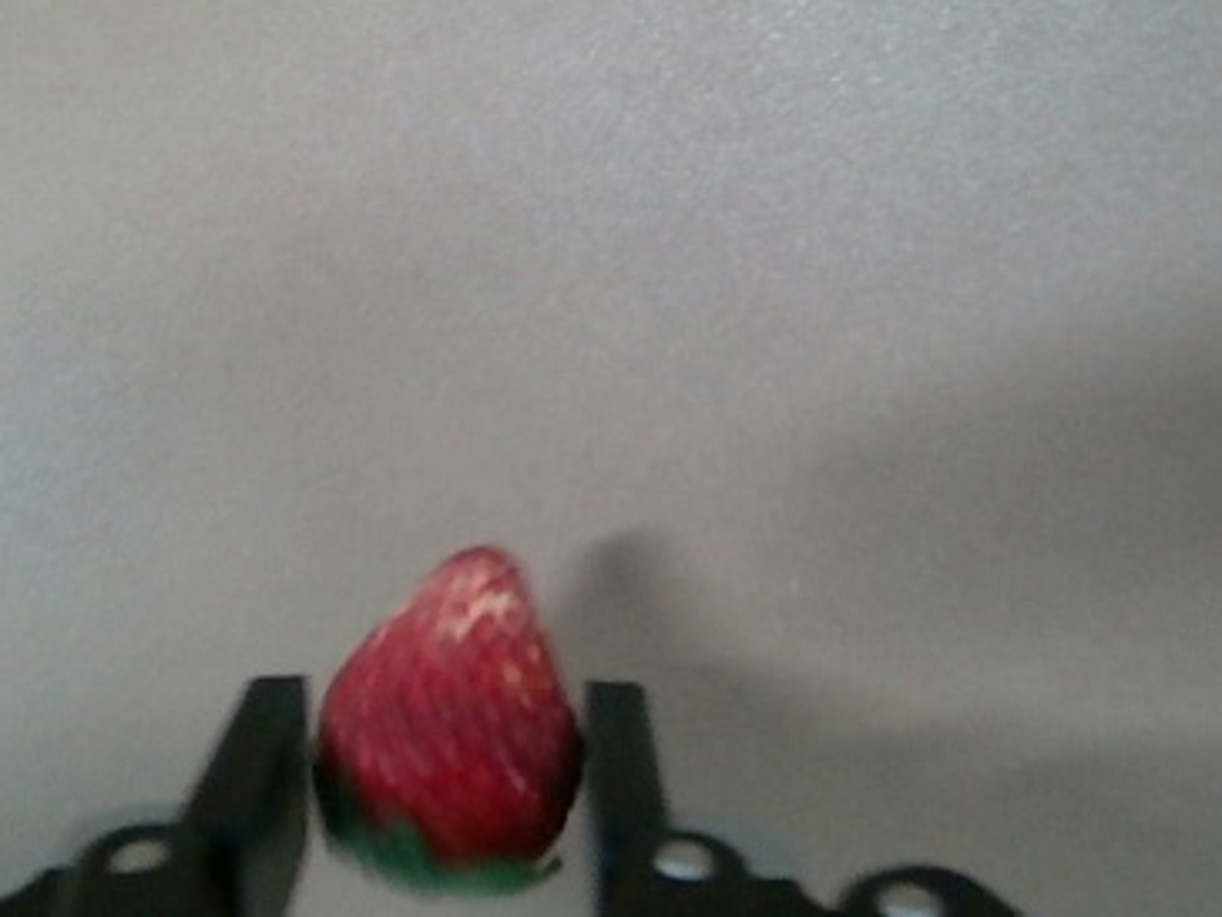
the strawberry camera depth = 14 cm
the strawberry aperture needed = 3 cm
